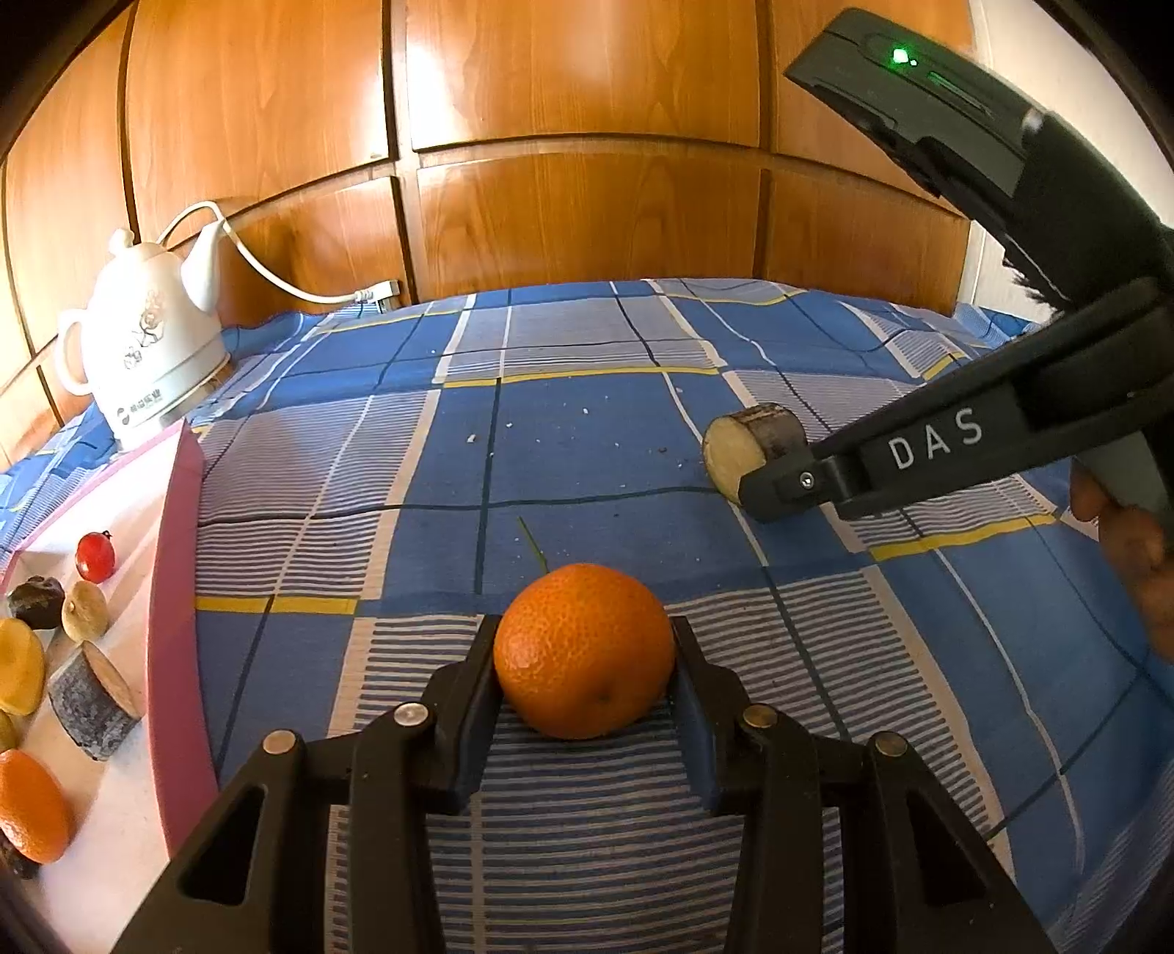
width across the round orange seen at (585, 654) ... 40 mm
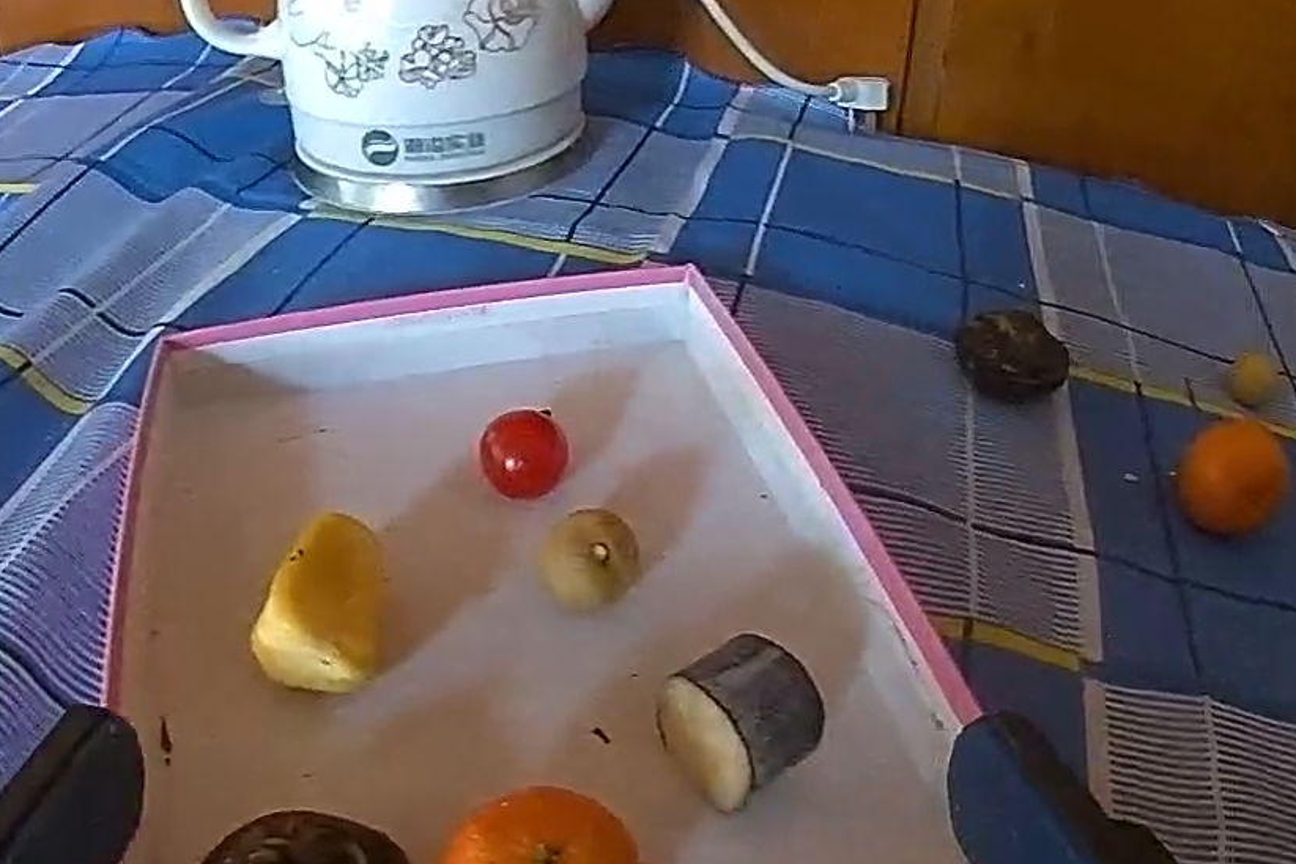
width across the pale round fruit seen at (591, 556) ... 26 mm
